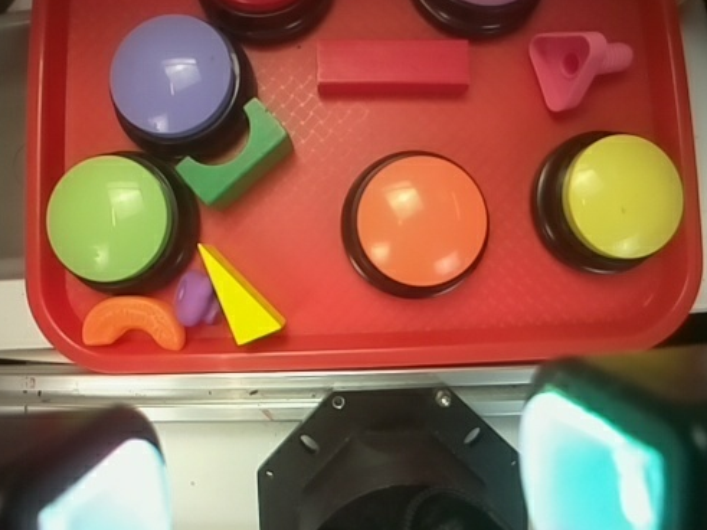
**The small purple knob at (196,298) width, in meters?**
0.023 meters

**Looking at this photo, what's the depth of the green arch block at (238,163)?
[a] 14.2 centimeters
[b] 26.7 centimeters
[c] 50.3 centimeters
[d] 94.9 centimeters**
b

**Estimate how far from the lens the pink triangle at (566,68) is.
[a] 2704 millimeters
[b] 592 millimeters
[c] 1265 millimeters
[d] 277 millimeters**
d

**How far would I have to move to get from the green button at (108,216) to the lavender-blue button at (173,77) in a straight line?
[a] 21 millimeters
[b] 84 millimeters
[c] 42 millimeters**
b

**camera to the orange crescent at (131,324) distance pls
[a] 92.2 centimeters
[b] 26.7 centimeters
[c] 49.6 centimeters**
b

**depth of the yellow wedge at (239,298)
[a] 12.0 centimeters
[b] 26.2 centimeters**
b

